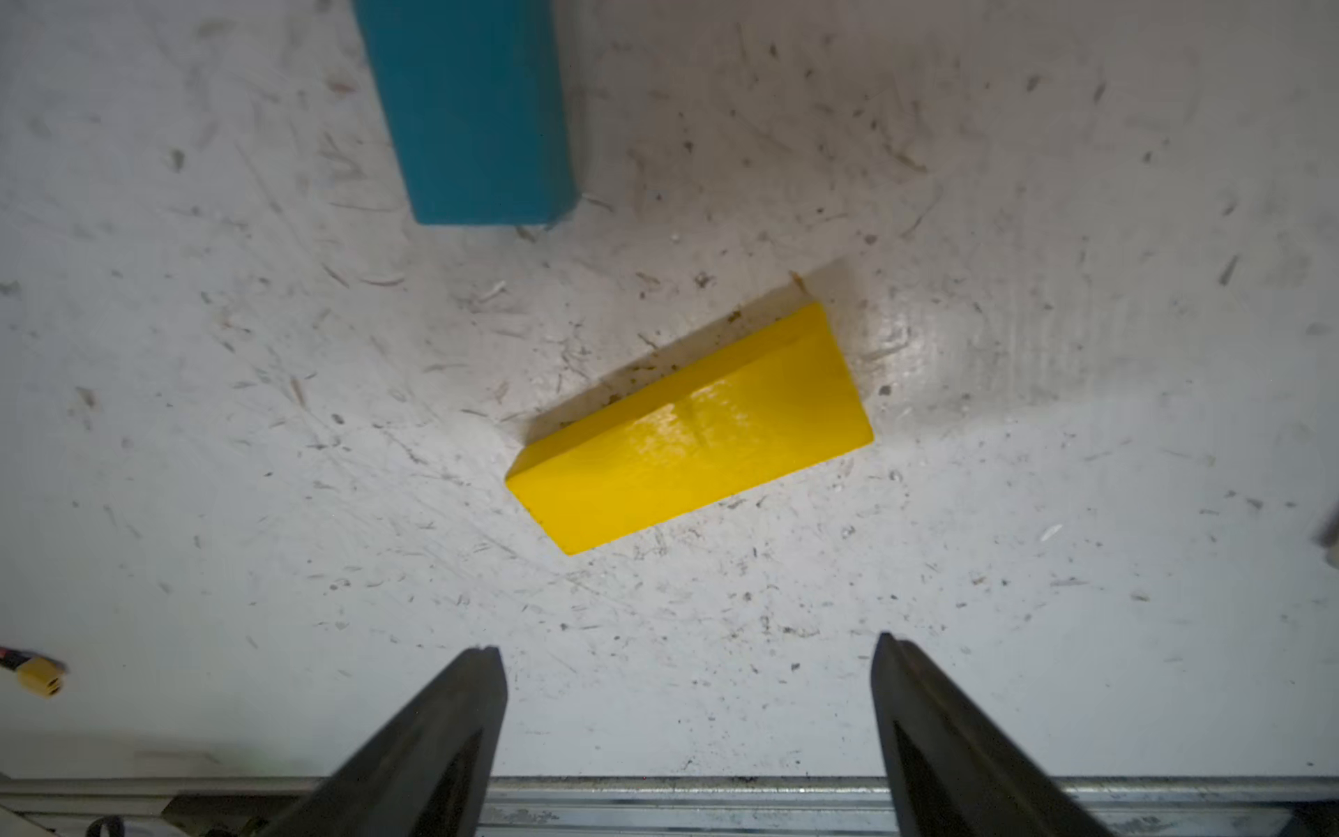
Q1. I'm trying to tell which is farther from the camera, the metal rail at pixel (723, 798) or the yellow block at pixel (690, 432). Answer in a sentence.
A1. It would be the metal rail.

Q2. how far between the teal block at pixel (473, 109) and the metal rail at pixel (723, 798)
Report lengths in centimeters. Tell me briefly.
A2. Somewhere around 26.4 cm.

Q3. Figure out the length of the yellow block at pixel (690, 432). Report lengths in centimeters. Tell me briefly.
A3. Around 8.7 cm, longest side.

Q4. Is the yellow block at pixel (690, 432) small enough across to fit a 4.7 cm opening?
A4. Yes.

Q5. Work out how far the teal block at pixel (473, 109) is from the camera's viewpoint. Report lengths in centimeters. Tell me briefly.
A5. About 8.3 cm.

